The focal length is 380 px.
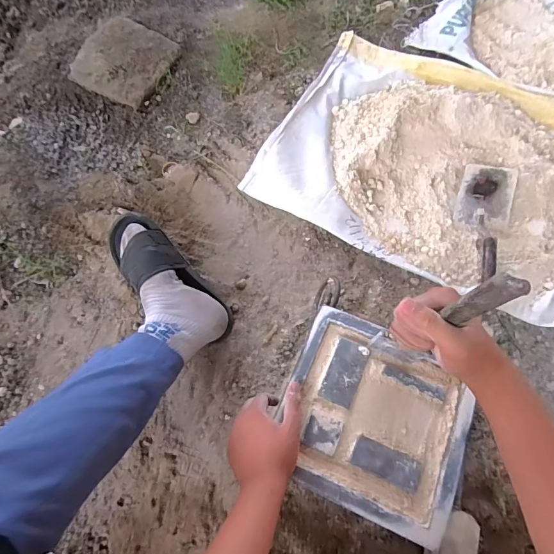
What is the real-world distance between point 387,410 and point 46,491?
0.422m

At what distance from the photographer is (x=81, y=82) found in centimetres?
85.6

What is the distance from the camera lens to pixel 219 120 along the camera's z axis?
2.848 ft

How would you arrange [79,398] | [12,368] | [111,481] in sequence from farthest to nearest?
[12,368], [111,481], [79,398]

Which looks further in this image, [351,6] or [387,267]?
[351,6]

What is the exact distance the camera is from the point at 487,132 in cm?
79.3

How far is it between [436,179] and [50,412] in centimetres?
77.1

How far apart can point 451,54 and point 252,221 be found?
63.0 cm

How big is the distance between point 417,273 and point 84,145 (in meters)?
0.786

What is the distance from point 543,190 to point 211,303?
0.681 m

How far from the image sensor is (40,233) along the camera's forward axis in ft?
2.488

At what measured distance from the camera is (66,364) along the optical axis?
0.694 m

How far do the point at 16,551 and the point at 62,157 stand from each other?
2.503ft

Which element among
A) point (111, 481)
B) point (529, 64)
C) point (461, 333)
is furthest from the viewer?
point (529, 64)

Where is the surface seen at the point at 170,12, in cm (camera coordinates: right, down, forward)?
(-26.8, -66.3, 94.0)

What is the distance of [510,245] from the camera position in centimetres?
74.0

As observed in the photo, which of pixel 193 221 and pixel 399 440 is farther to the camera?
pixel 193 221

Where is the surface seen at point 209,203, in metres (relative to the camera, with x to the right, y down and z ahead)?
(-0.144, -0.156, 0.802)

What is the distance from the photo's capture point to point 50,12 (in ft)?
3.492

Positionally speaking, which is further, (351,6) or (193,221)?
(351,6)

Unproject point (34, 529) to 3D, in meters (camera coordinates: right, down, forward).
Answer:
(-0.245, 0.256, 0.378)

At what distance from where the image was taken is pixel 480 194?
74.6cm

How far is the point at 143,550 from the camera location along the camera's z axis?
57.7cm
